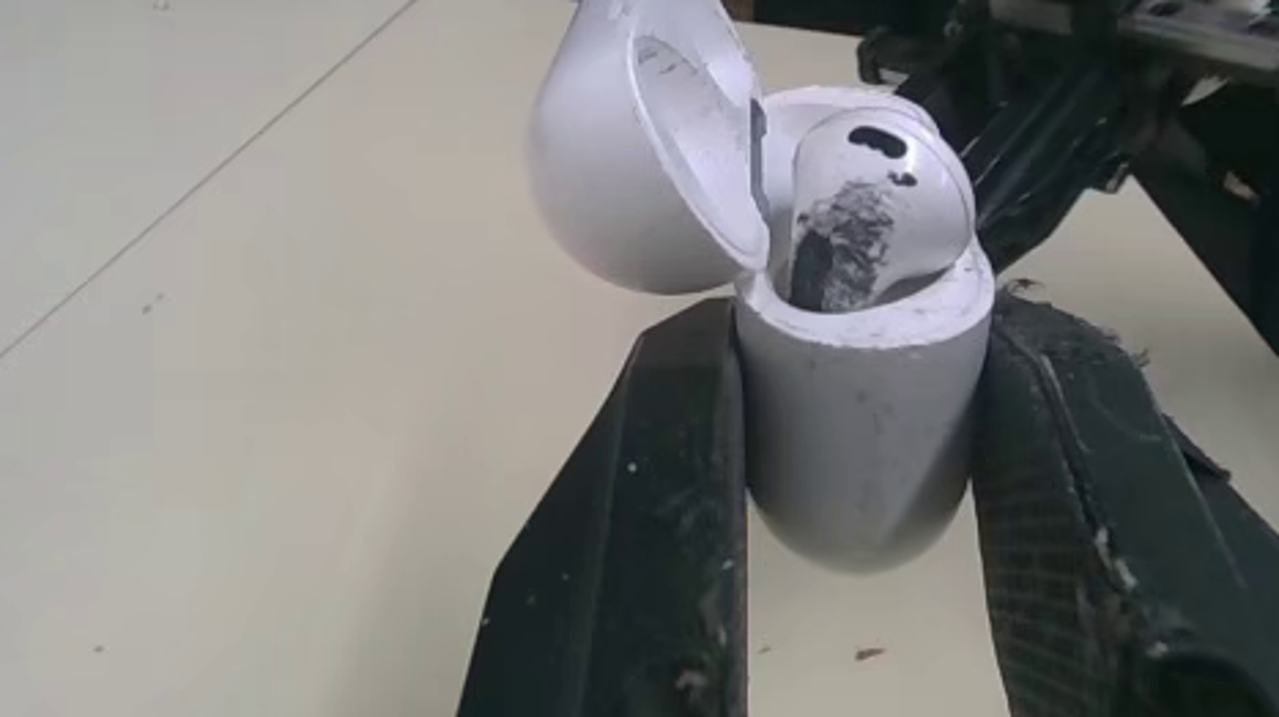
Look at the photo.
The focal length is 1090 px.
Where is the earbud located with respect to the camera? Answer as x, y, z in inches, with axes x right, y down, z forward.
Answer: (0.4, -0.2, 3.3)
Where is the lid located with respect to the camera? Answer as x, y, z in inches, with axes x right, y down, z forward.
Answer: (-0.3, -0.4, 3.1)
